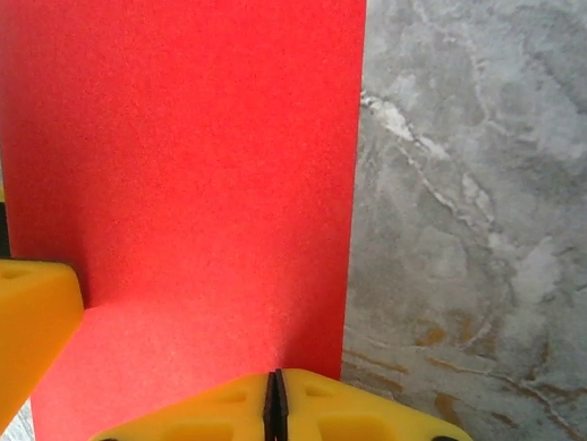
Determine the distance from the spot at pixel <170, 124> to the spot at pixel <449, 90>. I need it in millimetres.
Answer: 54mm
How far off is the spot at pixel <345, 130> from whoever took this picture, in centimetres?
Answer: 7.7cm
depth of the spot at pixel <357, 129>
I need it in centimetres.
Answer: 7.7cm
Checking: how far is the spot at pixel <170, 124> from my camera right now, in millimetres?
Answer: 91mm
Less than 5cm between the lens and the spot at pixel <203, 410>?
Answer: No
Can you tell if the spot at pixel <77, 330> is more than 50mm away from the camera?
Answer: Yes
